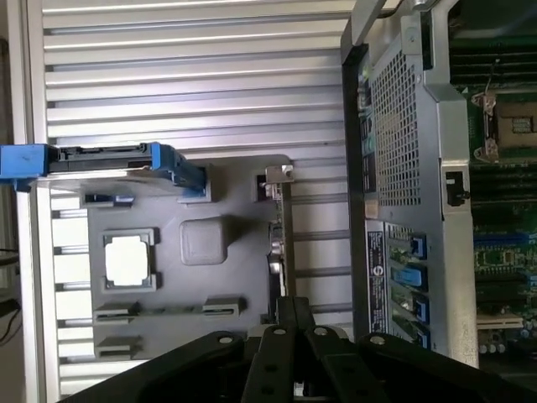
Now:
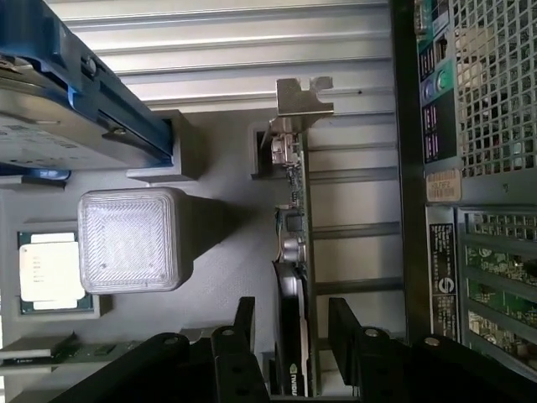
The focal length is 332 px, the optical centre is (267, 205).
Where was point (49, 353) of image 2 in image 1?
[126, 311]
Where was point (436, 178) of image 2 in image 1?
[369, 203]
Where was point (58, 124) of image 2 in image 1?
[156, 183]
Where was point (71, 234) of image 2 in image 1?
[138, 237]
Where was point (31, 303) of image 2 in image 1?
[112, 281]
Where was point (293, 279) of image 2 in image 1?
[277, 264]
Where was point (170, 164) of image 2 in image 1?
[203, 194]
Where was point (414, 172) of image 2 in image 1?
[358, 198]
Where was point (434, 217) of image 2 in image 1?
[370, 227]
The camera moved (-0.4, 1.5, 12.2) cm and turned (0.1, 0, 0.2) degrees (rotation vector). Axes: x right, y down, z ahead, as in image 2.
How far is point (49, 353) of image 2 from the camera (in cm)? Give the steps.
In image 1: (126, 311)
Lens distortion: small
With the camera's turn undone = (126, 311) rotated by (-0.1, 0, -0.2) degrees = (126, 312)
Shift in x = 126 - 49 = 77 px
Pixels from centre = 126 - 267 = -141 px
Depth = (focal length * move right - pixels from centre * move ahead) / shift = (332 * (-0.4) - (-141) * 12.2) / 77 = (-132.8 - (-1720.2)) / 77 = 1587.4 / 77 = 20.6 cm
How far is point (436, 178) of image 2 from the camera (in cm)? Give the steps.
In image 1: (369, 203)
Lens distortion: small
With the camera's turn undone = (369, 203) rotated by (-0.1, 0, -0.2) degrees = (369, 203)
Shift in x = 369 - 436 = -67 px
Pixels from centre = 369 - 267 = 102 px
Depth = (focal length * move right - pixels from centre * move ahead) / shift = (332 * (-0.4) - 102 * 12.2) / (-67) = (-132.8 - 1244.4) / (-67) = -1377.2 / (-67) = 20.6 cm
